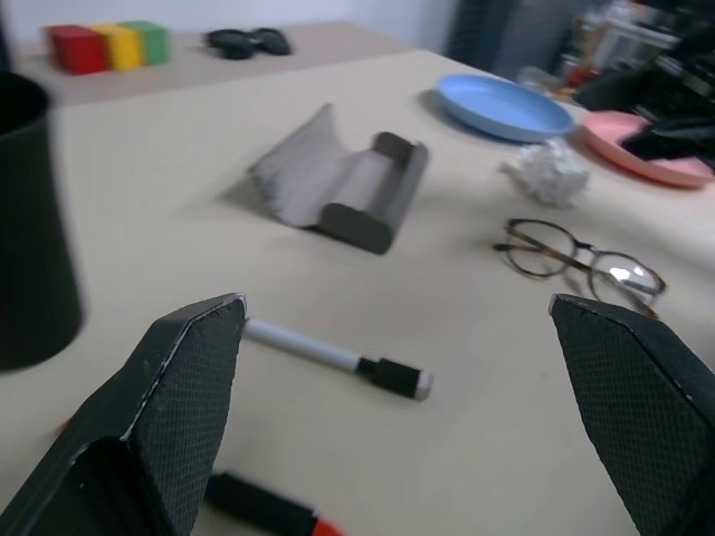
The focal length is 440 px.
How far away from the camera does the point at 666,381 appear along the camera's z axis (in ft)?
0.212

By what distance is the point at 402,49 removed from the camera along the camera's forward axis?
0.810m

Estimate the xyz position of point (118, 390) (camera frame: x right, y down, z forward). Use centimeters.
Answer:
(-3.3, 1.7, 6.2)

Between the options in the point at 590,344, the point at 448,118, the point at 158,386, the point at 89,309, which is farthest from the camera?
the point at 448,118

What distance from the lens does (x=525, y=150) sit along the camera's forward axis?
1.538ft

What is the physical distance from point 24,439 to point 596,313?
20.9 centimetres

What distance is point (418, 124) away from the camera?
1.765 feet

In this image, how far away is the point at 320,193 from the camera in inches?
14.40

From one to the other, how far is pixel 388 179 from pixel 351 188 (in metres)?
0.043

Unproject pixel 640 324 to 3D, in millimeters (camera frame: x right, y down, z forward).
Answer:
(49, 10, 76)

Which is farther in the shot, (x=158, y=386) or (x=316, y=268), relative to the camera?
(x=316, y=268)

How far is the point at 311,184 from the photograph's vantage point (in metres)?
0.376

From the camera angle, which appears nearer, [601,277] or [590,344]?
[590,344]

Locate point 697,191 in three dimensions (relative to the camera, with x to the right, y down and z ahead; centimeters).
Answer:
(42.0, -9.5, 53.8)

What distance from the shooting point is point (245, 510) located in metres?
0.169

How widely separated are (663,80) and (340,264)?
0.270 metres

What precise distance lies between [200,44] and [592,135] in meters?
0.560

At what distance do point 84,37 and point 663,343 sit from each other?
0.583 metres

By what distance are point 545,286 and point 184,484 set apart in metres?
0.310

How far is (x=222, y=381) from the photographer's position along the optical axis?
3.45 inches

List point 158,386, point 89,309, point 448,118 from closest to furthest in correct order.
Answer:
point 158,386 < point 89,309 < point 448,118

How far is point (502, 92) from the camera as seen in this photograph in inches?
26.27

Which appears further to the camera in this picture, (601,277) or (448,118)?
(448,118)
